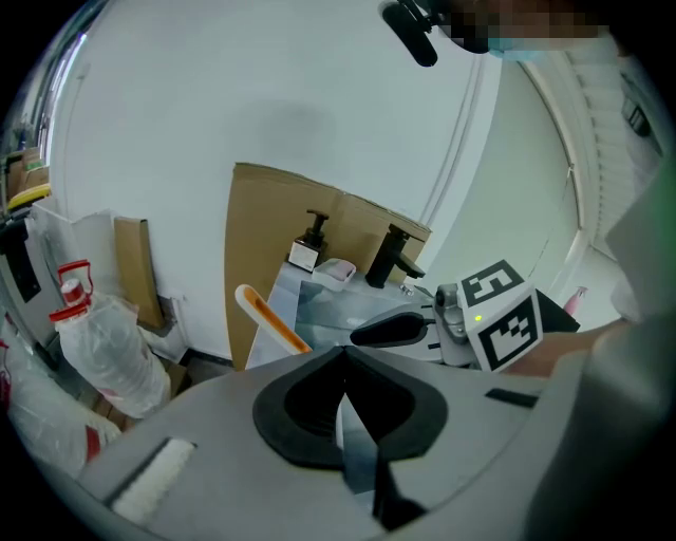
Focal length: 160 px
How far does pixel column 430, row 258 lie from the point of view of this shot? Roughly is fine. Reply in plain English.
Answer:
About 54 centimeters from the camera.
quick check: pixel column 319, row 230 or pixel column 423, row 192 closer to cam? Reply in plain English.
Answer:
Pixel column 319, row 230 is nearer.
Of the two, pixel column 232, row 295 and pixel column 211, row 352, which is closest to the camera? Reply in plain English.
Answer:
Looks like pixel column 232, row 295.
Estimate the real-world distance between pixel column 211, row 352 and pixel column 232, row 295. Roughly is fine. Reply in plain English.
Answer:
Somewhere around 49 centimeters.
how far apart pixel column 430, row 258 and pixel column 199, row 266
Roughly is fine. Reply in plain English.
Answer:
Somewhere around 82 centimeters.
